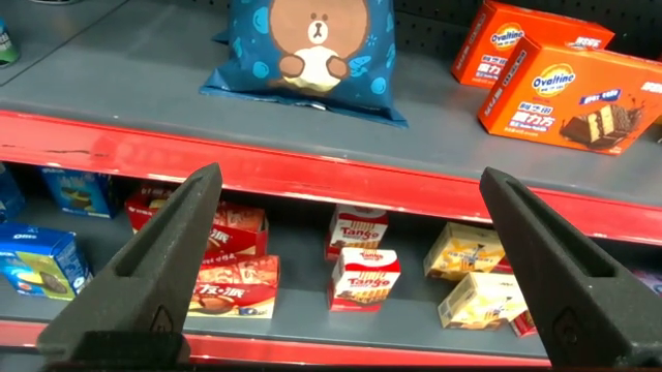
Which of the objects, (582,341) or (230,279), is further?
(230,279)

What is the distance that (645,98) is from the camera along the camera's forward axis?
35.7cm

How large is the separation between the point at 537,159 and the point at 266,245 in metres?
0.452

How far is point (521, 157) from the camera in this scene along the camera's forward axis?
1.203 feet

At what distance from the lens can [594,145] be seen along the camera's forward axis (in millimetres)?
397

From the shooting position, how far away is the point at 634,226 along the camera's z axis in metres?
0.366

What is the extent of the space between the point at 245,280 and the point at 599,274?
1.639 ft

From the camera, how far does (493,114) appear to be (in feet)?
1.246

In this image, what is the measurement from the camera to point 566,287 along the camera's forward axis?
7.9 cm

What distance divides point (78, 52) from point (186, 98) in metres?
0.136

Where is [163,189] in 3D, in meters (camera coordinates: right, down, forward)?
(-0.308, 0.009, 0.622)

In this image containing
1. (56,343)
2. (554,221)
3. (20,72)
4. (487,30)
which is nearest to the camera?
(56,343)

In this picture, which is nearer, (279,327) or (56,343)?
(56,343)

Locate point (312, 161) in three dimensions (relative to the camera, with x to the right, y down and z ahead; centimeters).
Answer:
(-1.6, -2.2, 31.2)

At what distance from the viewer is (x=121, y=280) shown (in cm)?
7.3

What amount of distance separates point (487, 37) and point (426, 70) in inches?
3.49

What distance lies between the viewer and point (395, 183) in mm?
331

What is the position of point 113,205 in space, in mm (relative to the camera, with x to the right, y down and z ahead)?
(-426, 40, 656)

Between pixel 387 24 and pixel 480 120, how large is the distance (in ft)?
0.593

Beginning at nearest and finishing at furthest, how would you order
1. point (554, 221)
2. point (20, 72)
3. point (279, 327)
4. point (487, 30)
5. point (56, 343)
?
point (56, 343) < point (554, 221) < point (20, 72) < point (487, 30) < point (279, 327)

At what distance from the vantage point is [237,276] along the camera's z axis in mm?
522

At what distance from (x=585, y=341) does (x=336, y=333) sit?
580 millimetres

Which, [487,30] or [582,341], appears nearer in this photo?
[582,341]
